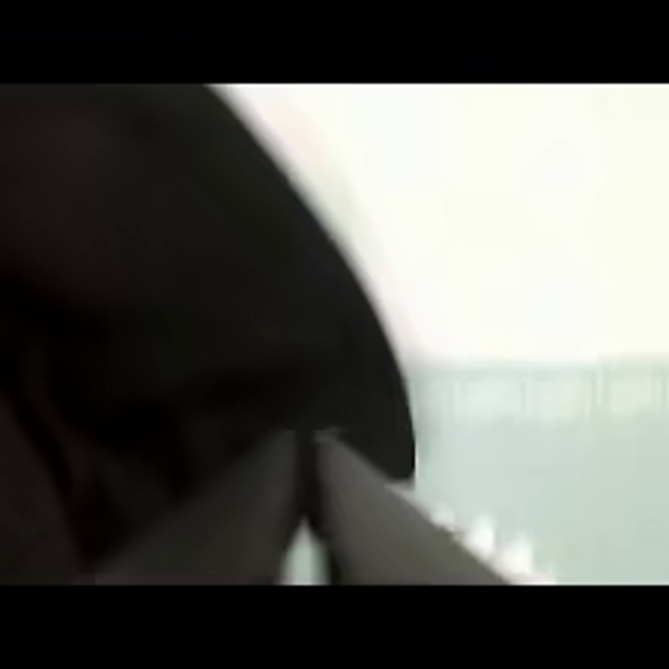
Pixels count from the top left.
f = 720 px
I need the actual distance from the point at (443, 237) to the point at (443, 117), not the on-screen one. (Unit: metres) Format: JSON
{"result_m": 0.055}
At what distance from the camera does the point at (333, 198) appear? (Unit: metres) Format: JSON
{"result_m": 0.333}
How far from the camera would you say the point at (443, 237) is? (Unit: metres) Format: JSON
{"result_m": 0.338}
dist the point at (109, 156) to the point at (261, 270)? (Unit: metres) Format: JSON
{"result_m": 0.084}
In this picture, how far from the camera is the point at (548, 192)? (Unit: metres) Format: JSON
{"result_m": 0.341}
Quick one: depth of the point at (443, 117)? (Unit: metres) Format: JSON
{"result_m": 0.334}
What's the depth of the point at (261, 270) in this frame? (Unit: metres) Format: JSON
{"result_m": 0.323}
